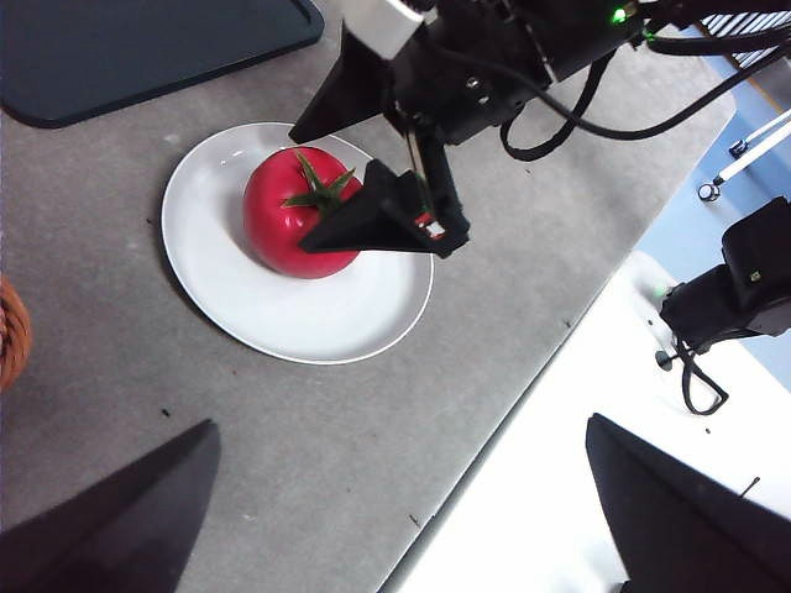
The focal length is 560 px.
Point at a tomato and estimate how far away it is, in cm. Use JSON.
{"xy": [294, 178], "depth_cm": 34.3}
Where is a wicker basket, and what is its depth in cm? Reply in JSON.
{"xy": [15, 320], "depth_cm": 24.2}
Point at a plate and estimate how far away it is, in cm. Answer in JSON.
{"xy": [341, 318], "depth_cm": 38.4}
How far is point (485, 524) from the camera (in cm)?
36.9
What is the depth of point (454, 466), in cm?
37.6
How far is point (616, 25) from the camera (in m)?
0.25
